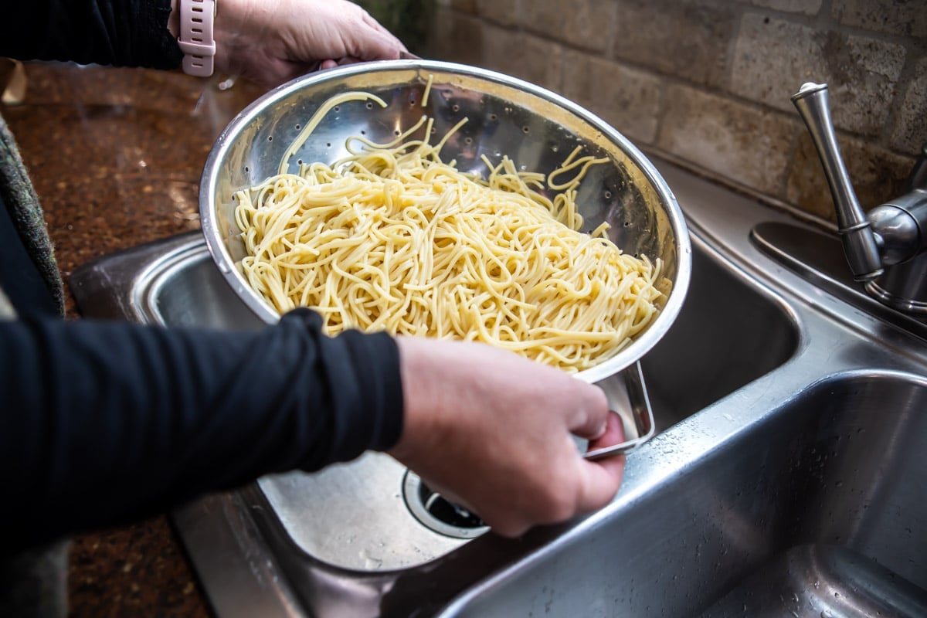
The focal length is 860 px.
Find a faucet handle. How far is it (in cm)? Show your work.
Location: (840, 184)
Opposite edges: (806, 83), (870, 280)
Span in the image = sqrt((870 - 806)**2 + (280 - 83)**2) = 207 px
Real span ~ 11.8 cm
Depth = focal length * real span / span in the image = 860 * 11.8 / 207 = 49.0 cm
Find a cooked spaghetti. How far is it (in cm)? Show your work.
Location: (443, 252)
Opposite edges: (239, 208), (658, 297)
Span in the image = sqrt((658 - 239)**2 + (297 - 208)**2) = 428 px
Real span ~ 25.2 cm
Depth = focal length * real span / span in the image = 860 * 25.2 / 428 = 50.6 cm
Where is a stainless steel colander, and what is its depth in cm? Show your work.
Location: (485, 130)
Opposite edges: (229, 127), (674, 198)
Span in the image = sqrt((674 - 229)**2 + (198 - 127)**2) = 451 px
Real span ~ 27.9 cm
Depth = focal length * real span / span in the image = 860 * 27.9 / 451 = 53.2 cm
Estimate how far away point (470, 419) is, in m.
0.328
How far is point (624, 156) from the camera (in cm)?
51.7
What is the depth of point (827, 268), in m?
0.589
